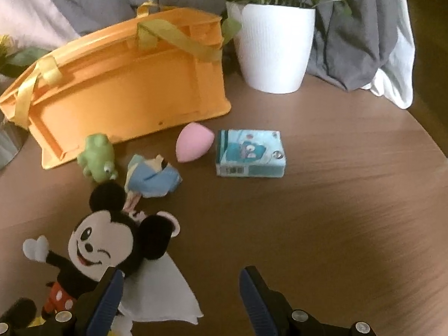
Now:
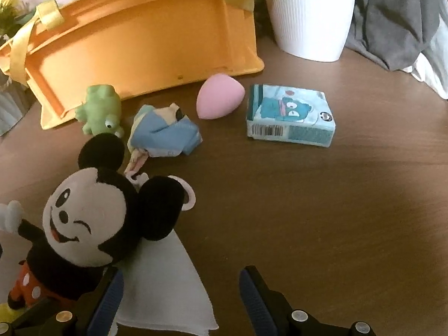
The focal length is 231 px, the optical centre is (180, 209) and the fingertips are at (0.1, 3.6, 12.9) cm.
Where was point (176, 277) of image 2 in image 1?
[170, 285]
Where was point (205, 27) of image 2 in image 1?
[180, 80]
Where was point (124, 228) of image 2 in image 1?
[132, 252]
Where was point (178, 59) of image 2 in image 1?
[158, 108]
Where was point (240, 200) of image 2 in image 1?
[213, 225]
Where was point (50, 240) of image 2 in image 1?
[77, 265]
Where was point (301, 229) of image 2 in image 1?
[259, 243]
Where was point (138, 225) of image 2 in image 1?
[141, 250]
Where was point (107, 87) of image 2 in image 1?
[102, 136]
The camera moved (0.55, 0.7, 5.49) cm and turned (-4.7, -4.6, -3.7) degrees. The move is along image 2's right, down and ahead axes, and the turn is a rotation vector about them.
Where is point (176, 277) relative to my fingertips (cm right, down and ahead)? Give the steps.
In image 1: (170, 285)
Lens distortion: too large to triangulate
Depth ≈ 11.7 cm
Right of the camera = (x − centre x) × depth / focal length = (176 − 180) × 11.7 / 231 = -0.2 cm
Down from the camera = (y − centre y) × depth / focal length = (277 − 209) × 11.7 / 231 = 3.4 cm
Offset = (right, down, depth) − fingertips = (-0.2, 3.4, 11.7) − (0.1, 3.6, 12.9) = (-0.3, -0.2, -1.2) cm
Between the fingers? yes
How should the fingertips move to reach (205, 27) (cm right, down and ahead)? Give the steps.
In image 1: (180, 80)
Lens distortion: too large to triangulate
Depth ≈ 17.4 cm
Right of the camera ≈ 2.5 cm
Down from the camera ≈ -17.8 cm
Offset = (right, down, depth) − fingertips = (2.5, -17.8, 17.4) − (0.1, 3.6, 12.9) = (2.4, -21.4, 4.5) cm
Between the fingers? no
